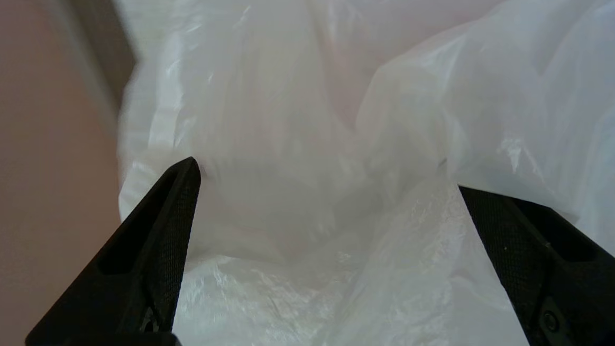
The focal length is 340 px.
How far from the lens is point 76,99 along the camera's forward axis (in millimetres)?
213

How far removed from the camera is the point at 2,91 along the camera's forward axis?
0.176 metres

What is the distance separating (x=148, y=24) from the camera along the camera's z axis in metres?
0.250

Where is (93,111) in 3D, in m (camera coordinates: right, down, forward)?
(-0.141, -0.040, 0.224)

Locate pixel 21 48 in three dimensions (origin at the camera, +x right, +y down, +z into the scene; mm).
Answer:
(-155, -67, 184)

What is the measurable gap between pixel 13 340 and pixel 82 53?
172 millimetres

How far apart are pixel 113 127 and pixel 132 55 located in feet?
0.187

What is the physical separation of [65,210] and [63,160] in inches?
1.21

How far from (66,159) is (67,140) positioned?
11 mm

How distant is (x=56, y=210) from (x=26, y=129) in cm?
4.9

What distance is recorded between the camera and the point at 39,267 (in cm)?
19.4

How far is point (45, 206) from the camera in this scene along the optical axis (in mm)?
196

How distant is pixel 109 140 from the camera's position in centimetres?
23.4

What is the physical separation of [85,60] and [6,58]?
4.5cm

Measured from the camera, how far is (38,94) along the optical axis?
0.193m

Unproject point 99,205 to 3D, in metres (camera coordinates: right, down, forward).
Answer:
(-0.141, 0.022, 0.229)

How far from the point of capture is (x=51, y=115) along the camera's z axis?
19.8cm

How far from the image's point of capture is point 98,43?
22.5cm
